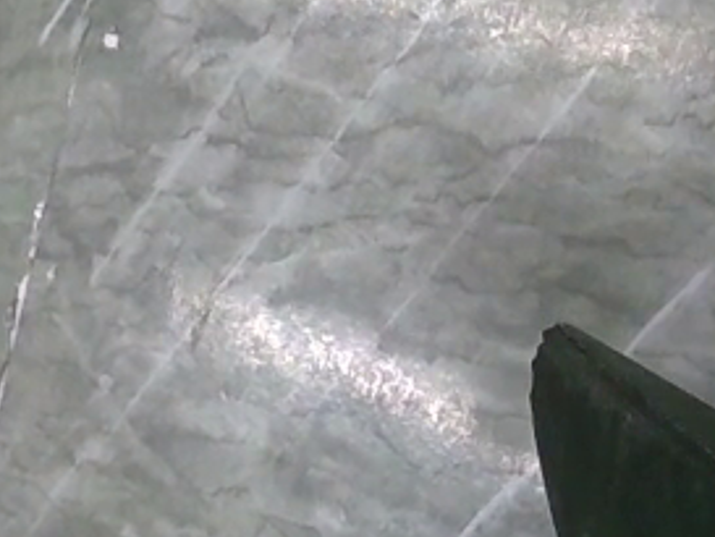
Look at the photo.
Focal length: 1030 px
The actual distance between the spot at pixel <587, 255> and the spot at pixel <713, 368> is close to 3.0 centimetres.
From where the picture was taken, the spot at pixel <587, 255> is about 20.0 centimetres away.
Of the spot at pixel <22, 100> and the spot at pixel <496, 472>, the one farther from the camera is the spot at pixel <22, 100>.
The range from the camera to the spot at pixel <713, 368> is 19.2 centimetres.
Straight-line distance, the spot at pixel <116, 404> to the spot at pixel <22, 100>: 8.3 centimetres.
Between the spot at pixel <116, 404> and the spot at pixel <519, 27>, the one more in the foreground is the spot at pixel <519, 27>.
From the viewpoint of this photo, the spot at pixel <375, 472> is 22.2 centimetres away.
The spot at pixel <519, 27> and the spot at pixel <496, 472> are 8.8 centimetres apart.
